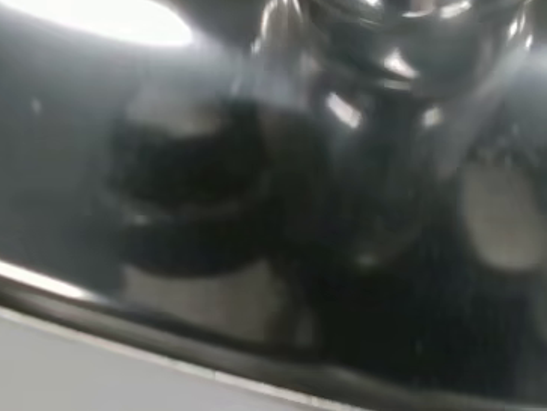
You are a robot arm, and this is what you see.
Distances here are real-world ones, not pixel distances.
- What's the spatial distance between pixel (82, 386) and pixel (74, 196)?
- 3.2 cm
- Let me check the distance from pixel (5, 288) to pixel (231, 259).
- 3.8 cm
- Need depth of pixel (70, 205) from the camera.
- 16.1 cm
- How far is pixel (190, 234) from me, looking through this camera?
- 15.6 cm
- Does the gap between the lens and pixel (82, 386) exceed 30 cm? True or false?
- false
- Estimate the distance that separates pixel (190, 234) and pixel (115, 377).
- 2.6 cm
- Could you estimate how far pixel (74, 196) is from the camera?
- 16.2 cm
